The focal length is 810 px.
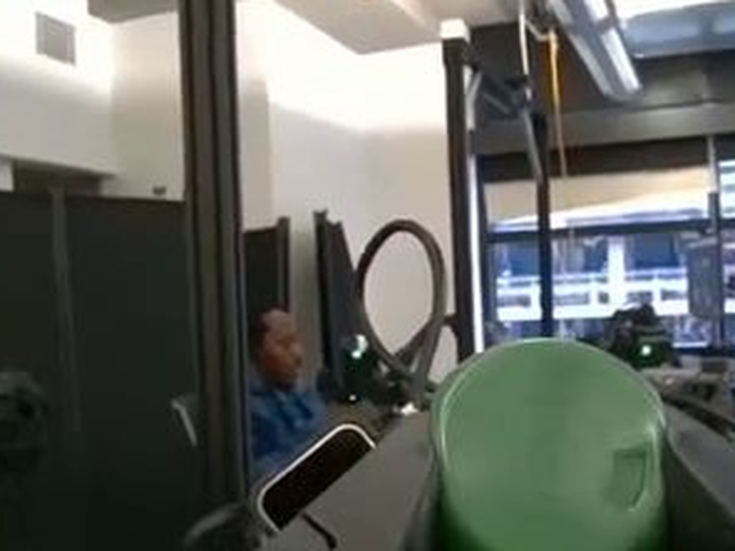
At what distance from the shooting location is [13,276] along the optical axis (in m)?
2.952

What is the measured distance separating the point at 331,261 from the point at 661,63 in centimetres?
238.1

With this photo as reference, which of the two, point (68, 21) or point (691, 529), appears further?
point (68, 21)

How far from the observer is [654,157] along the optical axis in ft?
16.197

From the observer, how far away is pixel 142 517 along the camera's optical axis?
3.204m

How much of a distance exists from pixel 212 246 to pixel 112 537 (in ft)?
9.152

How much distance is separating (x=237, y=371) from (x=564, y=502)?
22.45 inches

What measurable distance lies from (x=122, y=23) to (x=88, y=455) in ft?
8.723

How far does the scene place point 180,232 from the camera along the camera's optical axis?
3441 mm

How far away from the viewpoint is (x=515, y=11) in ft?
15.489

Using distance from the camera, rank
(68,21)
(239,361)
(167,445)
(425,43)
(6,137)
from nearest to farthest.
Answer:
(239,361) < (167,445) < (6,137) < (68,21) < (425,43)

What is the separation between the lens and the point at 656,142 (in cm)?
494.9

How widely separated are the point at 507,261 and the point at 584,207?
0.696 meters

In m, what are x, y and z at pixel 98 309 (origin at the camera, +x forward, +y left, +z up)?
(3.161, 0.984, -0.129)

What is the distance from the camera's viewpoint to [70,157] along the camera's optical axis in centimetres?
445.8

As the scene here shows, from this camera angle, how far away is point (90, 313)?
3144mm

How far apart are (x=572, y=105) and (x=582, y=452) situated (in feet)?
17.241

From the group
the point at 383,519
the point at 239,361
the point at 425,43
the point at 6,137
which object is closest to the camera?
the point at 383,519

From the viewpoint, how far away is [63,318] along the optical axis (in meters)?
3.067

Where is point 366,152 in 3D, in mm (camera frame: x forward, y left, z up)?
(5086, -11, 754)

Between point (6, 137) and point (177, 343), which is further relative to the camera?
point (6, 137)

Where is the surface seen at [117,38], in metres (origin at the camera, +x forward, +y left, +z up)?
(4.759, 1.354, 1.306)
